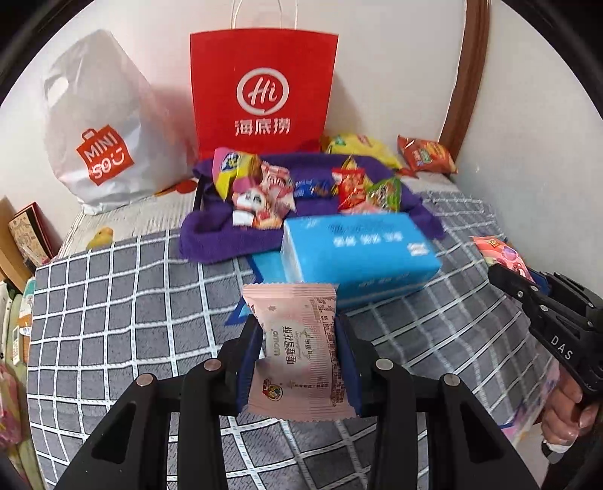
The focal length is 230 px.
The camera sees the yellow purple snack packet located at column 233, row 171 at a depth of 29.0 cm.
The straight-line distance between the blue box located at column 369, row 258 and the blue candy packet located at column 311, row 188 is 18.0 cm.
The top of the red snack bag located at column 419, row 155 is 5.8 cm above the table.
